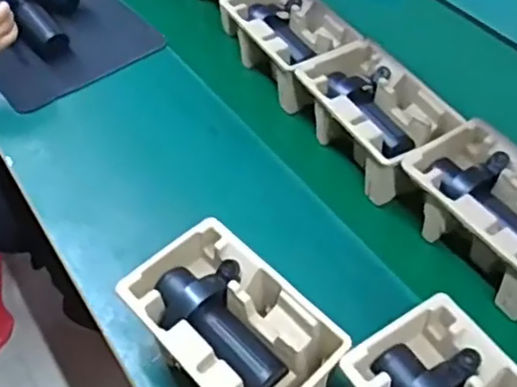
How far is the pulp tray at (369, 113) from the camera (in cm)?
91.7
